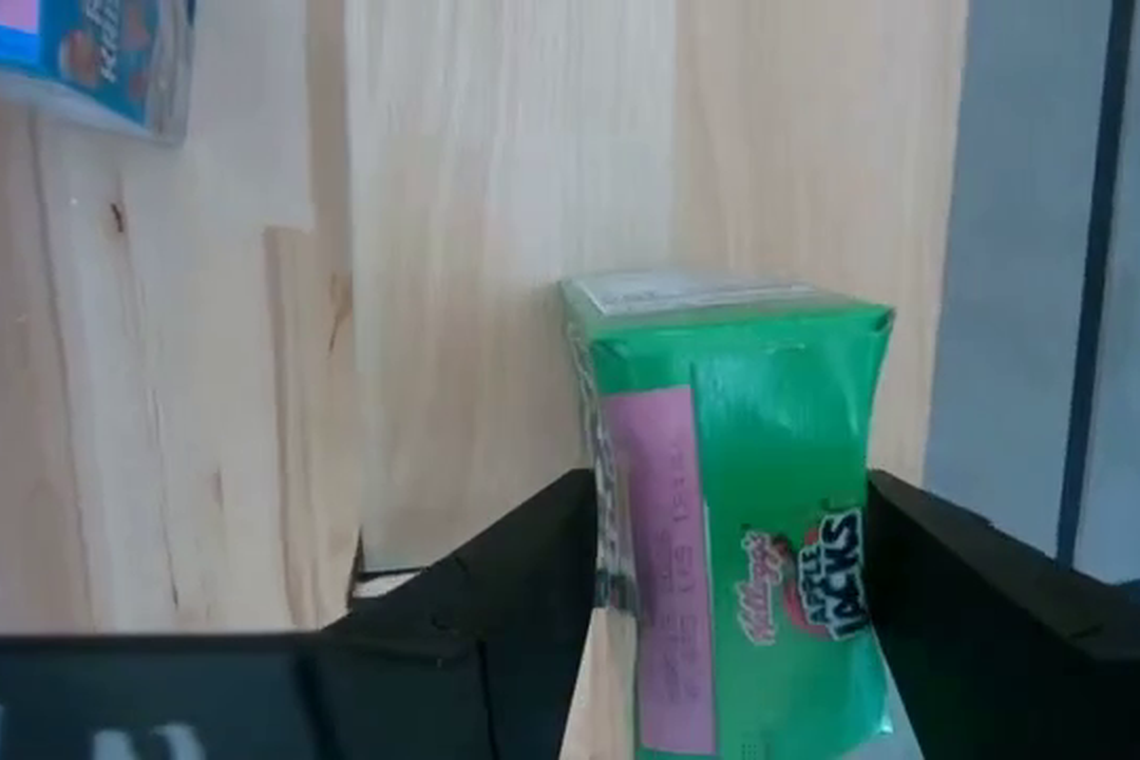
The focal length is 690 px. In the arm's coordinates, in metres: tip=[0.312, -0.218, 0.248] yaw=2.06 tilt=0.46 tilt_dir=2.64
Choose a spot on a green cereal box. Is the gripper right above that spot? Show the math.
Green cereal box: pixel (729, 362)
Spot straight below the gripper: (731, 500)
Offset right in the image ≈ -0.011 m
Offset up in the image ≈ 0.024 m
Image right, in the arm's axes = (cos(yaw), sin(yaw)) = (cos(2.06), sin(2.06)) = (-0.470, 0.883)
Image up, in the arm's axes = (-sin(yaw), cos(yaw)) = (-0.883, -0.470)
Move = offset right × image right + offset up × image up = -0.011 × (-0.470, 0.883) + 0.024 × (-0.883, -0.470) = (-0.016, -0.021) m
New position = tip + move = (0.312, -0.218) + (-0.016, -0.021) = (0.296, -0.239) m
Distance to move = √((-0.016)² + (-0.021)²) = 0.026 m
Lined up (within 0.02 m)? 0.026 ≥ 0.02, so no
